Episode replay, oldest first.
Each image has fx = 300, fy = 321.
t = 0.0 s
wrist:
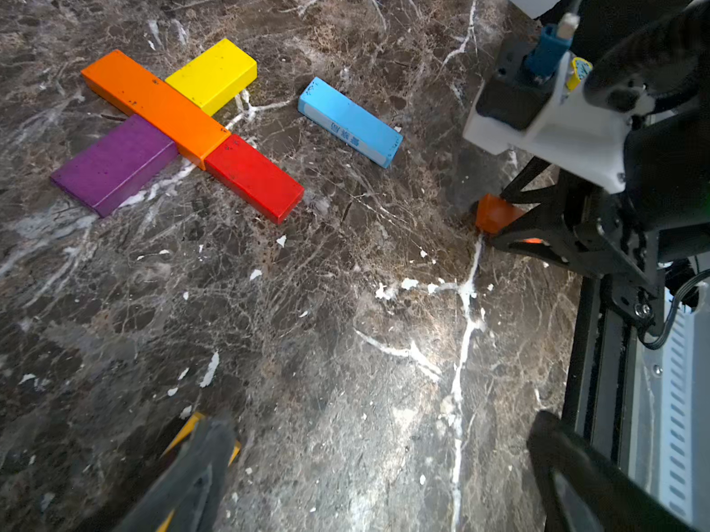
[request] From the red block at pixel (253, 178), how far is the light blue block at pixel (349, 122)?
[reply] 0.091 m
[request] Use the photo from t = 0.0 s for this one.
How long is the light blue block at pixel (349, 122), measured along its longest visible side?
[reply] 0.087 m
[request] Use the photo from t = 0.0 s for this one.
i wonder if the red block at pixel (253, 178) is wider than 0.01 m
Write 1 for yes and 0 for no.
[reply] 1
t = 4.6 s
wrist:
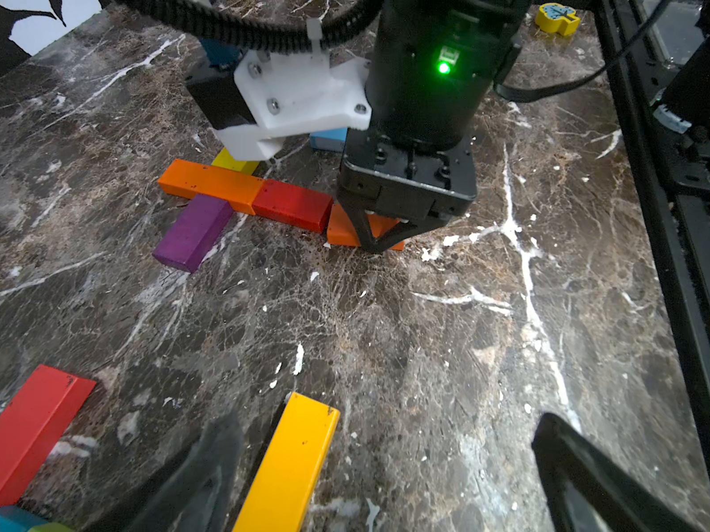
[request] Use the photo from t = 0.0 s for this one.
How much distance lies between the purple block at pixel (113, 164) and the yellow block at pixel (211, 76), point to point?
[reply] 0.089 m
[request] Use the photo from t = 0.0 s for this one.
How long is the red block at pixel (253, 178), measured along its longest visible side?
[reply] 0.063 m
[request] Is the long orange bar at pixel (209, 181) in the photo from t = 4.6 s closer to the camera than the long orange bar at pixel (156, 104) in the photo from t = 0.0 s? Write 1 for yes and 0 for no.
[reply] 0
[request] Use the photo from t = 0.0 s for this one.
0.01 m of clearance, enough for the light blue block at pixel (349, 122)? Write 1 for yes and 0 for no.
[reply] 0
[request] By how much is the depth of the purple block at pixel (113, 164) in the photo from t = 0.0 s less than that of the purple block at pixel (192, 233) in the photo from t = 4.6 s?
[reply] 0.049 m
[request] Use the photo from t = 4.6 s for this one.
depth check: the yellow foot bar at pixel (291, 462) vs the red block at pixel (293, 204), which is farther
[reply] the red block
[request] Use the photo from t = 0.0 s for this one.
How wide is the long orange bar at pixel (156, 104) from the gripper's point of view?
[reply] 0.029 m
